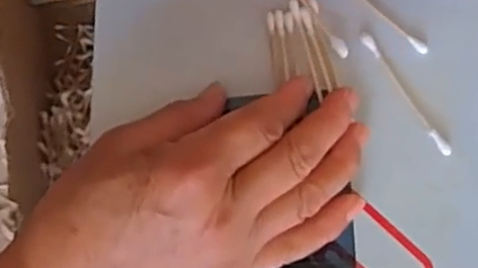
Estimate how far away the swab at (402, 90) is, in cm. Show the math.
Edge pixels: (361, 32), (450, 155)
True span: about 7.5 cm
Span in the image = sqrt((450 - 361)^2 + (155 - 32)^2) = 152 px
Focal length: about 680 px
Distance = focal length * true span / span in the image = 680 * 7.5 / 152 = 33.6 cm
